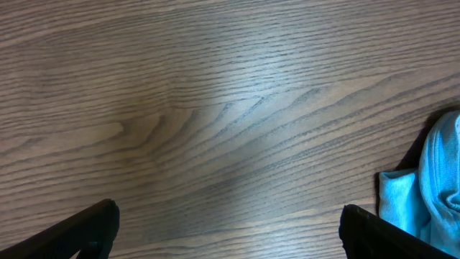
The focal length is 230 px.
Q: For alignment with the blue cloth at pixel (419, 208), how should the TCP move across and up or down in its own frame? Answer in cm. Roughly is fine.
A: right: 19, down: 10
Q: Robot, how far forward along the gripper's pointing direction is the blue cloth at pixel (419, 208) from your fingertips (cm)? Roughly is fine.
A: 10
